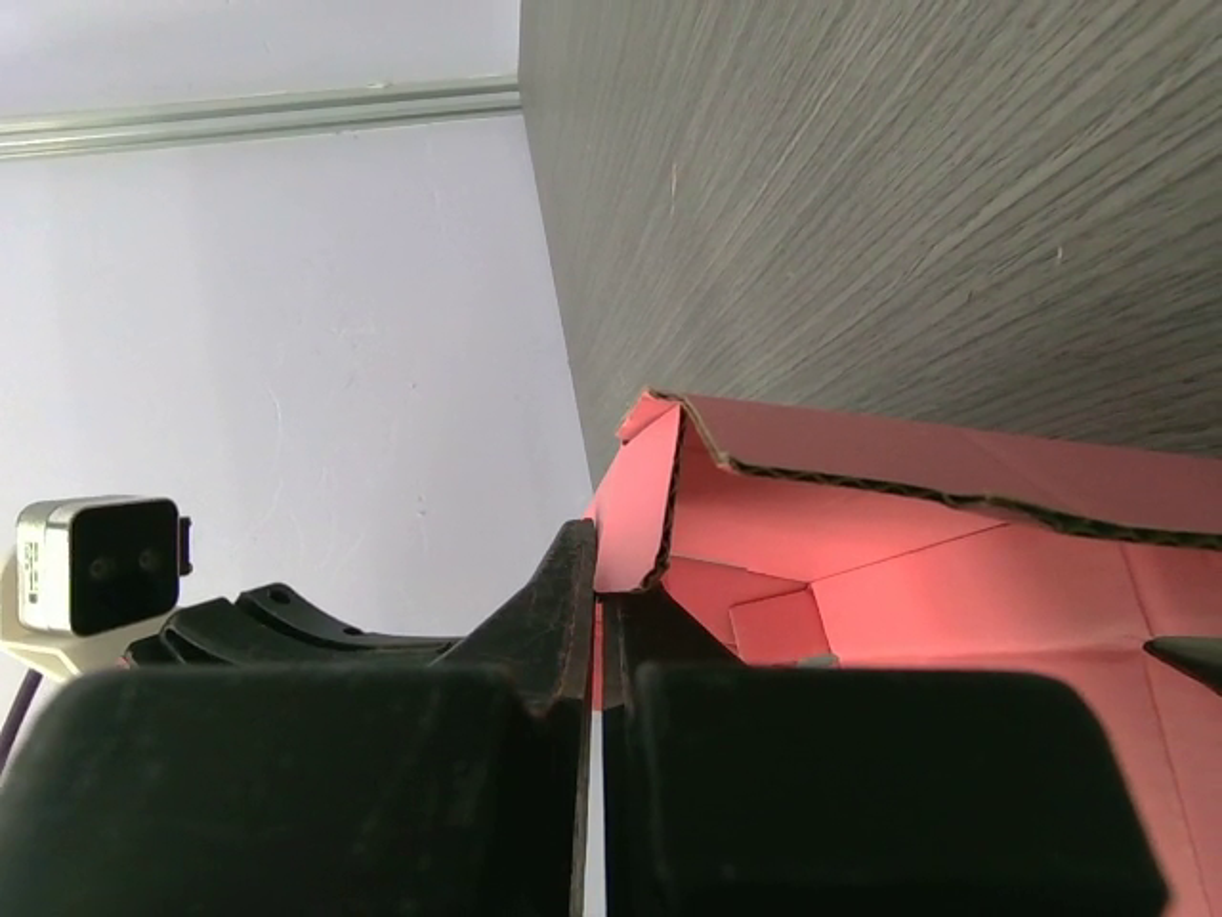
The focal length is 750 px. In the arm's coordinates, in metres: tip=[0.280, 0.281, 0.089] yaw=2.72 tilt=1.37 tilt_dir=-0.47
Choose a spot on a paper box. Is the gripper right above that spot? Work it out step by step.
Paper box: pixel (909, 530)
Where the gripper would land: (953, 491)
Error right in the image ≈ -0.001 m
Error up in the image ≈ -0.012 m
Image right, in the arm's axes = (cos(yaw), sin(yaw)) = (cos(2.72), sin(2.72)) = (-0.912, 0.409)
Image up, in the arm's axes = (-sin(yaw), cos(yaw)) = (-0.409, -0.912)
Move = error right × image right + error up × image up = -0.001 × (-0.912, 0.409) + (-0.012) × (-0.409, -0.912) = (0.006, 0.011) m
Goal = tip + move = (0.280, 0.281) + (0.006, 0.011) = (0.286, 0.292) m
Distance to move = √(0.006² + 0.011²) = 0.013 m
Lined up (within 0.02 m)? 0.013 < 0.02, so yes
